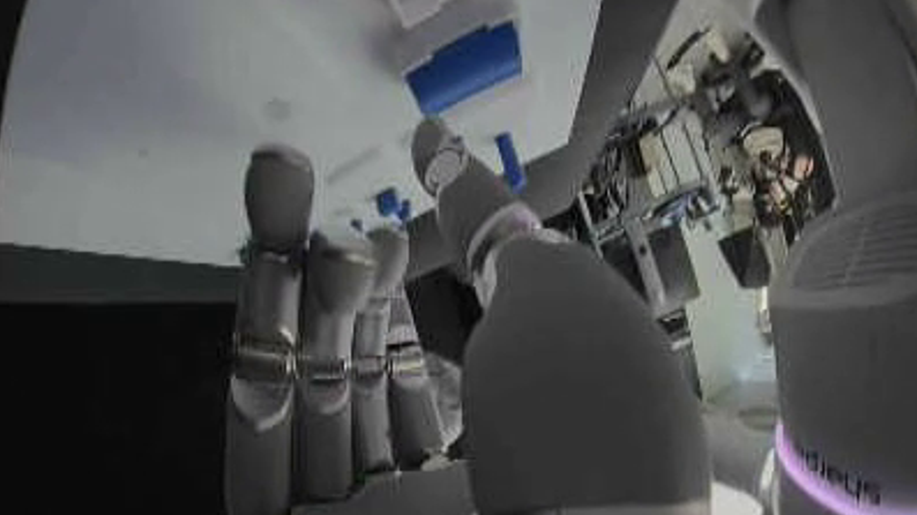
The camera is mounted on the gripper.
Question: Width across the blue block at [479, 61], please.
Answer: 2.3 cm.

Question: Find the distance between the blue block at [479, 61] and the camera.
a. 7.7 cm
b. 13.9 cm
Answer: b.

